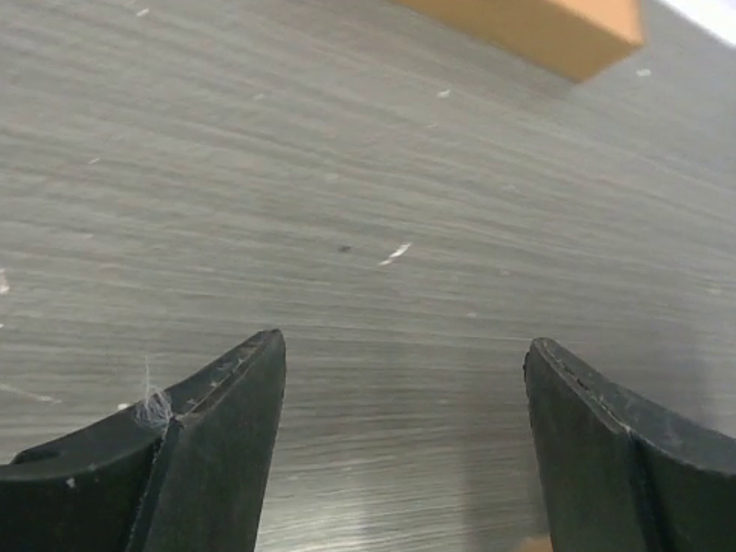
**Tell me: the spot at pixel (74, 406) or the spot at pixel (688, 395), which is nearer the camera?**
spot at pixel (74, 406)

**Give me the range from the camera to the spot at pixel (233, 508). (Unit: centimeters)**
11.0

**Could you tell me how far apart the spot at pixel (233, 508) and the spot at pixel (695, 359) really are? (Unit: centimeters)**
46.3

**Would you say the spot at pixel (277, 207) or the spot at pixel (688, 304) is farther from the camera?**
spot at pixel (688, 304)

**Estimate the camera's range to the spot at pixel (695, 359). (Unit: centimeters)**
46.7

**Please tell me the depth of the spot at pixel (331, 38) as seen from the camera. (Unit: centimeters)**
34.9

